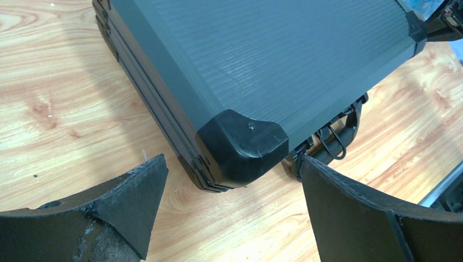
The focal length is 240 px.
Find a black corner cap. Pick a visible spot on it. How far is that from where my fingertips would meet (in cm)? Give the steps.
Where the fingertips would meet: pixel (233, 160), depth ~ 14.9 cm
Black corner cap: pixel (243, 143), depth ~ 15.1 cm
Forward = object depth - fingertip depth = 15.1 - 14.9 = 0.2 cm
Right of the fingertips ~ 0.6 cm
Down from the fingertips ~ -1.1 cm
Straight-line distance = sqrt(forward**2 + right**2 + down**2) = sqrt(0.2**2 + 0.6**2 + (-1.1)**2) = 1.3 cm
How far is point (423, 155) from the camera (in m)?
0.40
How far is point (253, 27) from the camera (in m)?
0.19
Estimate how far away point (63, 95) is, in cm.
21.7
